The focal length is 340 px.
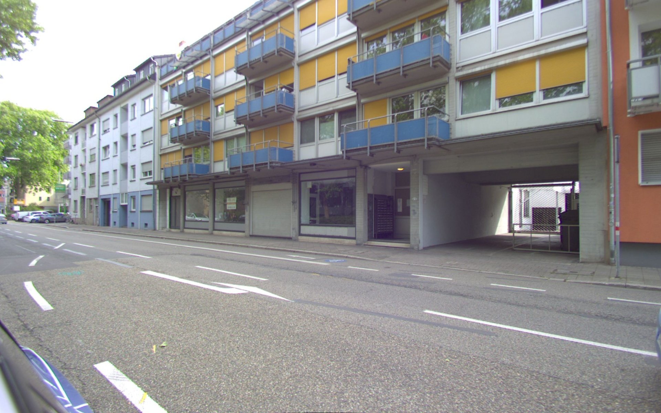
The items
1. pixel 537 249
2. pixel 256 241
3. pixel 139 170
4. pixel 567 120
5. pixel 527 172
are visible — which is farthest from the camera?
pixel 139 170

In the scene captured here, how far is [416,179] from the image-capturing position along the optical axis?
1297cm

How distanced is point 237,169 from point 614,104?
1540 centimetres

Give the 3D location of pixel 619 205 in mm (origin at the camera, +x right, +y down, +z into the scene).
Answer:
(7685, 12, 8983)

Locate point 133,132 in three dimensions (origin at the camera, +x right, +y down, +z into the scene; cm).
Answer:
(-1779, -657, 3177)

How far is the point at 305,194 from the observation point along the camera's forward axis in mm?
17578

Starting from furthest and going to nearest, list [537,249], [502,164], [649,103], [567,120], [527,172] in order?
[527,172]
[537,249]
[502,164]
[567,120]
[649,103]

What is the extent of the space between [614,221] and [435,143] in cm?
512

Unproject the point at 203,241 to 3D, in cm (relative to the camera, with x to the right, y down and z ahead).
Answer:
(-690, 195, 1939)

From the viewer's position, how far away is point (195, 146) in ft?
78.6

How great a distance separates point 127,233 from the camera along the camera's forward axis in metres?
27.7

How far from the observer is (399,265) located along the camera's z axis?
10.5 metres

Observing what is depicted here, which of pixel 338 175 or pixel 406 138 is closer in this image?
pixel 406 138

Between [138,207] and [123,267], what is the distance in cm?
2386

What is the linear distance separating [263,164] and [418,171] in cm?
771

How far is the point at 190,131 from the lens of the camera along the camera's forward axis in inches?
890

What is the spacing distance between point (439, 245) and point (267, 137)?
10.6m

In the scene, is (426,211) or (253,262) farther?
(426,211)

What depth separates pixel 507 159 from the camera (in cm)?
1143

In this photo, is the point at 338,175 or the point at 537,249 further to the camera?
the point at 338,175

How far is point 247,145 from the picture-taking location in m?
20.0

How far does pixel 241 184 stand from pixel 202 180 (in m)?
4.29

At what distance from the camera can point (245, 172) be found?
59.4 feet
